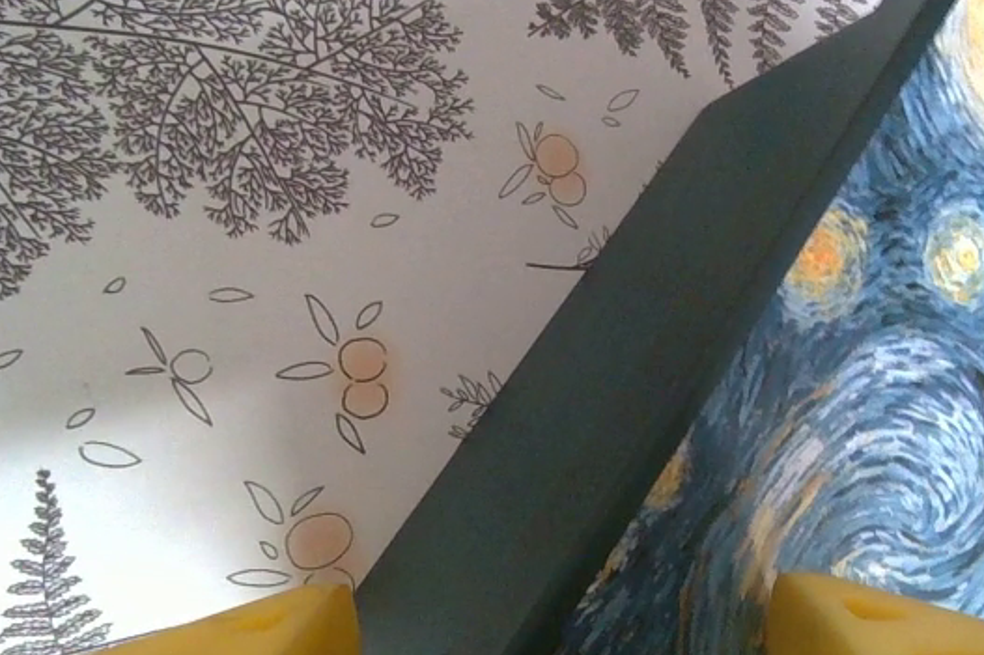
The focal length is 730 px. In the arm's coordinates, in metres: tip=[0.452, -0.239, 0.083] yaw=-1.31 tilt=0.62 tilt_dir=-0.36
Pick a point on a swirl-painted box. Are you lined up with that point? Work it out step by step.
Swirl-painted box: pixel (863, 308)
Spot straight below the gripper: (565, 612)
Gap right in the image: about 0.036 m
Gap up in the image: about 0.039 m
Image right, in the arm's axes = (cos(yaw), sin(yaw)) = (cos(-1.31), sin(-1.31)) = (0.258, -0.966)
Image up, in the arm's axes = (-sin(yaw), cos(yaw)) = (0.966, 0.258)
Move = gap right * image right + gap up * image up = 0.036 * (0.258, -0.966) + 0.039 * (0.966, 0.258) = (0.047, -0.025) m
Target = tip + move = (0.452, -0.239) + (0.047, -0.025) = (0.499, -0.264) m
Distance to move = sqrt(0.047^2 + (-0.025)^2) = 0.053 m
Lined up (within 0.02 m)? 0.053 >= 0.02, so no
